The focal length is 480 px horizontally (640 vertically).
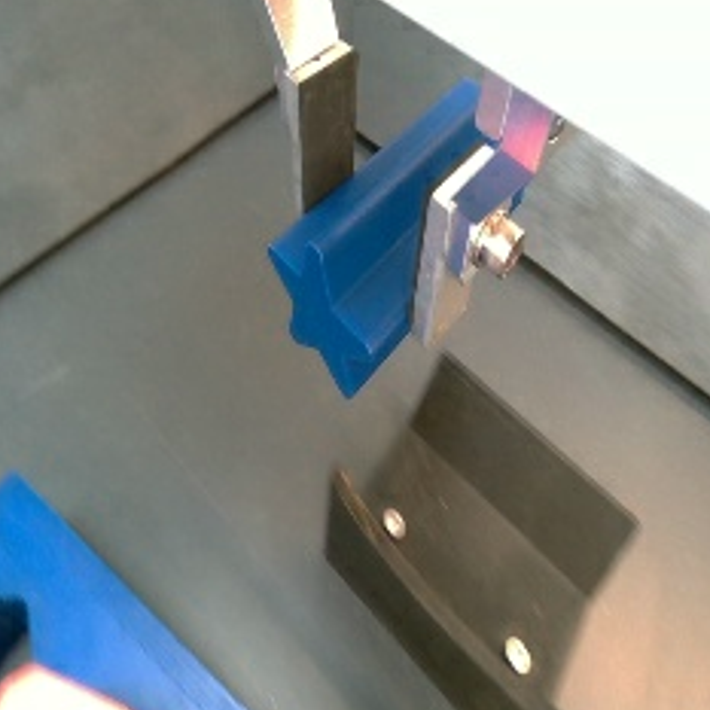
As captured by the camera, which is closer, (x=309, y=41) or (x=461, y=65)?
(x=309, y=41)

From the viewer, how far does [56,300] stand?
1.036ft

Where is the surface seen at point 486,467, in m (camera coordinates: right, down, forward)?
(0.074, 0.048, 0.270)

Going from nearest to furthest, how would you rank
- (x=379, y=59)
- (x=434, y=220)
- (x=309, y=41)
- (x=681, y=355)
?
(x=434, y=220)
(x=309, y=41)
(x=681, y=355)
(x=379, y=59)

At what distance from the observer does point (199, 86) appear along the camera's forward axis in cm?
38.7

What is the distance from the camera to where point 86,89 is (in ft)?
1.10

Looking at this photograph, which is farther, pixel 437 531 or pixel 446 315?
pixel 437 531

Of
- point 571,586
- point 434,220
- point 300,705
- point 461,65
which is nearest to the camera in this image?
point 434,220

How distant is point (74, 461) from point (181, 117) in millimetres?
221

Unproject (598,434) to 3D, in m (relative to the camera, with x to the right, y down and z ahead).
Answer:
(0.156, 0.038, 0.307)

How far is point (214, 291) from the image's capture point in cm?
33.2

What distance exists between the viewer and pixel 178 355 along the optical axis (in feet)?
1.00

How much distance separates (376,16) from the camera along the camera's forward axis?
404mm

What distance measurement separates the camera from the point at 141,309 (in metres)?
0.32

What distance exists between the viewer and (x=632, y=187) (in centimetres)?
33.2

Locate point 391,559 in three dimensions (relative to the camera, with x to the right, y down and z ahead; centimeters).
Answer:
(1.5, 6.4, 19.9)

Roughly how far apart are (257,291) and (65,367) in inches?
4.99

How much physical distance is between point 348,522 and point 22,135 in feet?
0.97

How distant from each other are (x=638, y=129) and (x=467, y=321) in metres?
0.28

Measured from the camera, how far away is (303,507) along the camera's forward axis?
268mm

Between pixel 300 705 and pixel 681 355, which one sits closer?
pixel 300 705

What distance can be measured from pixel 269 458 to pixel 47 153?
22.6 centimetres

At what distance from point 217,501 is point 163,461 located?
0.124ft
